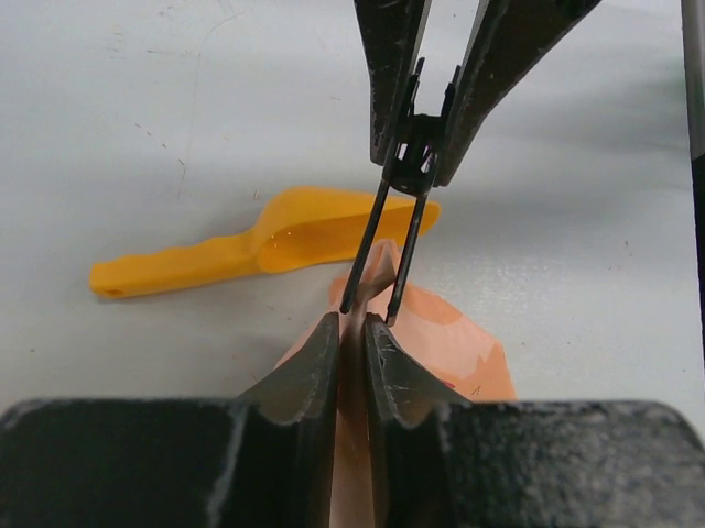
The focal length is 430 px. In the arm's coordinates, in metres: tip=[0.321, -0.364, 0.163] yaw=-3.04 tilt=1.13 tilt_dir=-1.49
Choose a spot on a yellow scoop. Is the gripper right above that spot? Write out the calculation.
Yellow scoop: pixel (310, 226)
Where the gripper would land: (350, 318)
Gap right in the image: about -0.022 m
Gap up in the image: about 0.068 m
Image right, in the arm's axes = (cos(yaw), sin(yaw)) = (cos(-3.04), sin(-3.04)) = (-0.995, -0.101)
Image up, in the arm's axes = (-sin(yaw), cos(yaw)) = (0.101, -0.995)
Move = gap right * image right + gap up * image up = -0.022 * (-0.995, -0.101) + 0.068 * (0.101, -0.995) = (0.029, -0.065) m
Target = tip + move = (0.321, -0.364) + (0.029, -0.065) = (0.350, -0.429) m
Distance to move = sqrt(0.029^2 + (-0.065)^2) = 0.071 m
Lined up (within 0.02 m)? 0.071 >= 0.02, so no
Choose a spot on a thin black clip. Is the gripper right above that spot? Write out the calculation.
Thin black clip: pixel (420, 134)
Where the gripper would land: (350, 318)
Gap right in the image: about 0.021 m
Gap up in the image: about 0.053 m
Image right, in the arm's axes = (cos(yaw), sin(yaw)) = (cos(-3.04), sin(-3.04)) = (-0.995, -0.101)
Image up, in the arm's axes = (-sin(yaw), cos(yaw)) = (0.101, -0.995)
Move = gap right * image right + gap up * image up = 0.021 * (-0.995, -0.101) + 0.053 * (0.101, -0.995) = (-0.016, -0.055) m
Target = tip + move = (0.321, -0.364) + (-0.016, -0.055) = (0.305, -0.419) m
Distance to move = sqrt((-0.016)^2 + (-0.055)^2) = 0.057 m
Lined up (within 0.02 m)? 0.057 >= 0.02, so no
